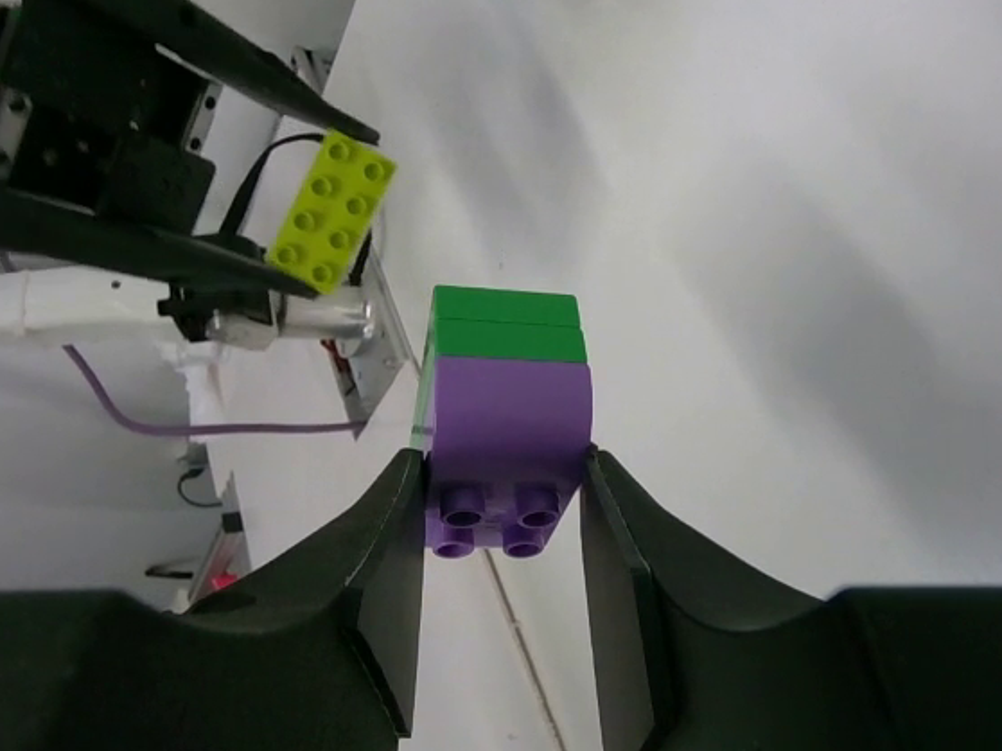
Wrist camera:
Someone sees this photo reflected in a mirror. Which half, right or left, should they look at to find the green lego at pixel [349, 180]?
Right
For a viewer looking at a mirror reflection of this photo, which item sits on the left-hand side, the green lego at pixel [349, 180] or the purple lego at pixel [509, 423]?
The purple lego
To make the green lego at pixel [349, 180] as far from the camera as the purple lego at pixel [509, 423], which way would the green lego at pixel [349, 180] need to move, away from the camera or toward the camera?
Toward the camera
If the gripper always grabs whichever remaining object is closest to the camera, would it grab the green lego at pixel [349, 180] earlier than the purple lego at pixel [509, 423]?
No
